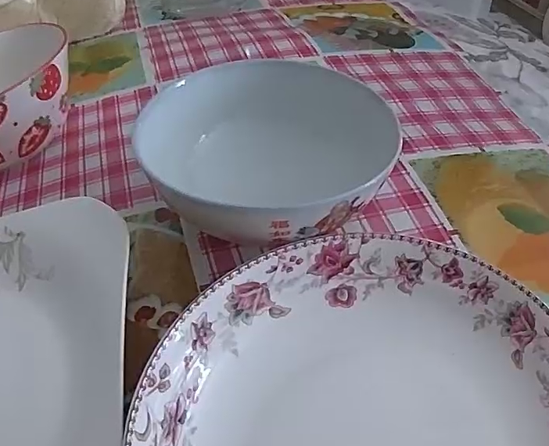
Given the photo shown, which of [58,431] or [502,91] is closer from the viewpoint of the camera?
[58,431]

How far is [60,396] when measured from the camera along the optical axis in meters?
0.17

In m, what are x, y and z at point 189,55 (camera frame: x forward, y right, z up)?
(0.361, -0.064, 0.135)

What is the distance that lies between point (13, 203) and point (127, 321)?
0.12m

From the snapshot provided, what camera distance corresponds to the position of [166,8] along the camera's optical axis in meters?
0.44

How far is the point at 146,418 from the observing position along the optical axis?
143 millimetres

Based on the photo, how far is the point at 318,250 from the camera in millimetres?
192

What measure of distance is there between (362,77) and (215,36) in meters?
0.13

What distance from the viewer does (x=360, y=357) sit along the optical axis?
0.601ft

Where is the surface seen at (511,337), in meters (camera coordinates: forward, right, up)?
(0.181, 0.100, -0.043)

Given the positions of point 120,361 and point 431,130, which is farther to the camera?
point 431,130

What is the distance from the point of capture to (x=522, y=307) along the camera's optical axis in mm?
179

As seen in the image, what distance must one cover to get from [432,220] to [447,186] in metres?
0.03

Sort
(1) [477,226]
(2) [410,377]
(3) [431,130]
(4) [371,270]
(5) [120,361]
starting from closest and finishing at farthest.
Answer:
(5) [120,361] → (2) [410,377] → (4) [371,270] → (1) [477,226] → (3) [431,130]

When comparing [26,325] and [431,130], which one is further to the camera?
[431,130]

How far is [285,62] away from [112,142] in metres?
0.12

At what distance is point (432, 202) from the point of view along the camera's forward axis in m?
0.25

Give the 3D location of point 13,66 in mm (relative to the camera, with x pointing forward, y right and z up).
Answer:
(295, -179, 122)

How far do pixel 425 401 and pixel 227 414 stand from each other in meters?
0.08

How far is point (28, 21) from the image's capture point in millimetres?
364

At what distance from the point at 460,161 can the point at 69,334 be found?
237 mm

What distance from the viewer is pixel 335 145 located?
22.8cm

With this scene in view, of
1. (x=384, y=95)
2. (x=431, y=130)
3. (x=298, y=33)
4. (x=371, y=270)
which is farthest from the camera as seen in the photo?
(x=298, y=33)
